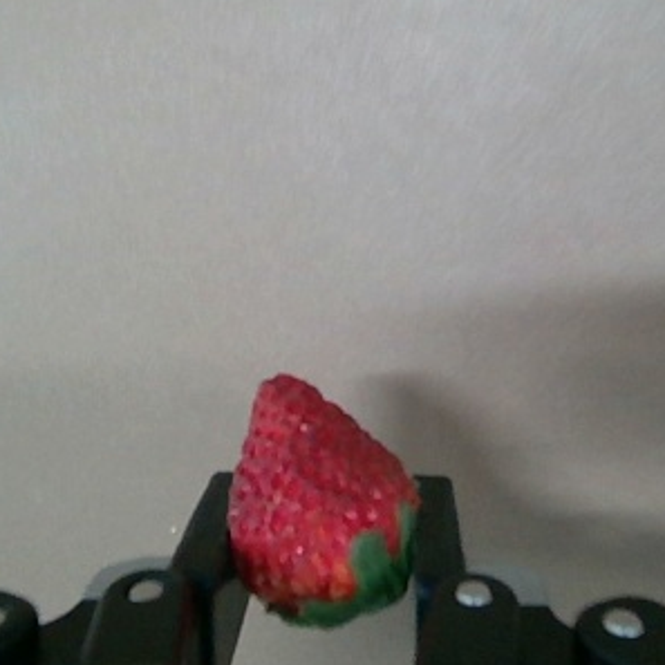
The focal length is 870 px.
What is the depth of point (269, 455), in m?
0.140
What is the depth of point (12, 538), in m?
0.204
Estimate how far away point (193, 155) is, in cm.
18.2
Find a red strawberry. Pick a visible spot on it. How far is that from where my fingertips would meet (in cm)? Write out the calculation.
Where the fingertips would meet: pixel (336, 527), depth ≈ 16.4 cm
Red strawberry: pixel (316, 502), depth ≈ 13.3 cm
Forward = object depth - fingertip depth = 13.3 - 16.4 = -3.1 cm
Right of the fingertips ≈ -0.1 cm
Down from the fingertips ≈ -1.5 cm
Distance = sqrt(forward^2 + right^2 + down^2) = sqrt((-3.1)^2 + (-0.1)^2 + (-1.5)^2) = 3.4 cm
